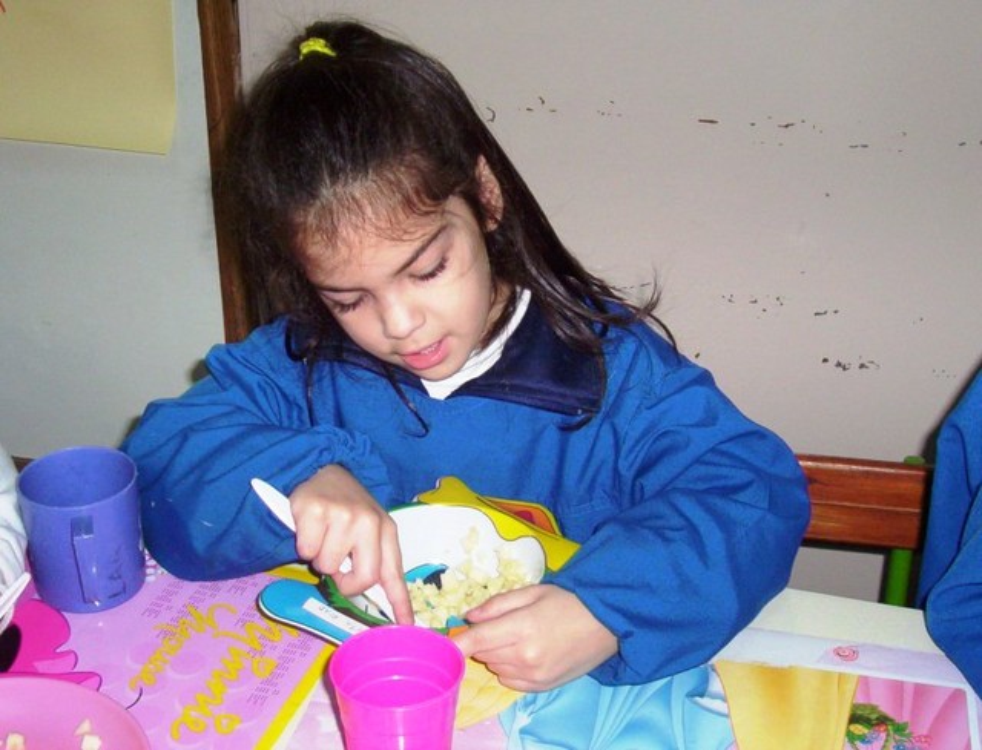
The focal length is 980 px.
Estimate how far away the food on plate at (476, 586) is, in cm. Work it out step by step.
Opposite edges: (415, 619), (521, 559)
Real span ≈ 10.3 cm
Span in the image = √((521 - 415)² + (619 - 559)²) = 122 px
Distance = focal length × real span / span in the image = 980 × 10.3 / 122 = 82.7 cm
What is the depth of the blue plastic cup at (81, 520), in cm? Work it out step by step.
Opposite edges: (81, 447), (81, 613)
Real span ≈ 13.8 cm
Span in the image = 613 - 447 = 166 px
Distance = focal length × real span / span in the image = 980 × 13.8 / 166 = 81.5 cm
